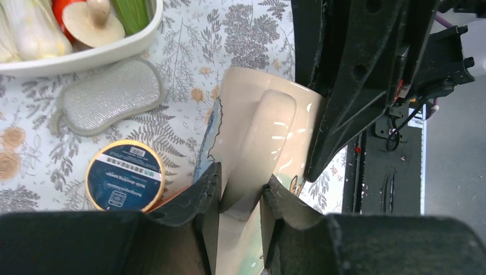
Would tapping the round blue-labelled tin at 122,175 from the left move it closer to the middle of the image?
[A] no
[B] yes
B
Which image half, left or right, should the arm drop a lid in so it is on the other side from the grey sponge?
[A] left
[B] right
B
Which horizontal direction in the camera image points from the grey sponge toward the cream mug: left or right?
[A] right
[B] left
A
